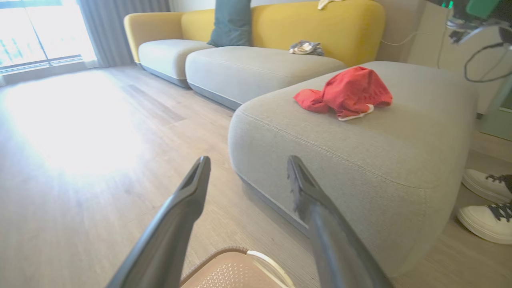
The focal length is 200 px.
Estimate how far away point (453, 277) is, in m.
0.494
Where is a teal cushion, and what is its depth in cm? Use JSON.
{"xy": [232, 21], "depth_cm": 161.9}
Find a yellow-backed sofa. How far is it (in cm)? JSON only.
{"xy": [319, 24], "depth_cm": 123.7}
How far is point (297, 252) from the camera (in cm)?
56.4
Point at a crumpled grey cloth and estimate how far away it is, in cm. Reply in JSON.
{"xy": [306, 47], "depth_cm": 118.1}
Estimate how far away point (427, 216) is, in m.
0.318
